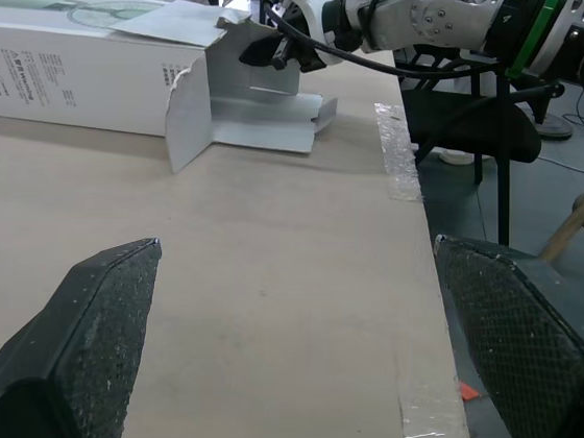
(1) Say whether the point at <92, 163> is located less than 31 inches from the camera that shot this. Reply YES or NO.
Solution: YES
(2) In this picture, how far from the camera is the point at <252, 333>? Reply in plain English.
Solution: Its depth is about 8.3 inches.
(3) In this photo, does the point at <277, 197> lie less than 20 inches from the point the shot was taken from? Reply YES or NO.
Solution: YES
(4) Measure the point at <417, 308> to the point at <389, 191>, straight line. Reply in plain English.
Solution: It comes to 4.9 inches.
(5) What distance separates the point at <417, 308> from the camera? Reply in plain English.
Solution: About 9.4 inches.
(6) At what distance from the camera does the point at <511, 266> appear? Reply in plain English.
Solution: The camera is 3.0 inches from the point at <511, 266>.
